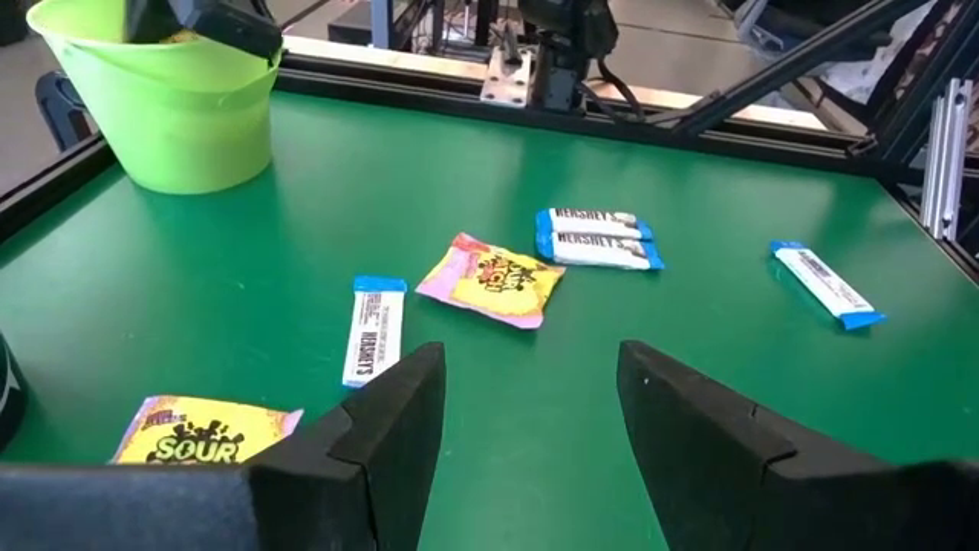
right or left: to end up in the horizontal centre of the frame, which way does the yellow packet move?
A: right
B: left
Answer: A
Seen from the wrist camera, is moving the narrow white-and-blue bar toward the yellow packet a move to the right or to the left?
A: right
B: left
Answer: B
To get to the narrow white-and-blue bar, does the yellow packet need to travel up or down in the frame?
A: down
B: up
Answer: B
